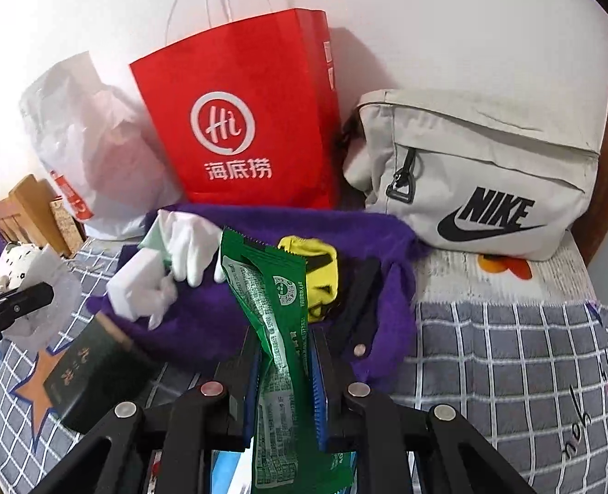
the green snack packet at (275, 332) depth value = 0.101 m
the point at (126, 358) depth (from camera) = 0.214 m
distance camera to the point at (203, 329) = 0.280 m
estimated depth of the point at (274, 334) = 0.101 m
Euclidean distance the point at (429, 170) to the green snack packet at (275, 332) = 0.254 m
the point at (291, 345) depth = 0.104 m
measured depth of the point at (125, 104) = 0.409 m
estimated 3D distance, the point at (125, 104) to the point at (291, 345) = 0.548 m
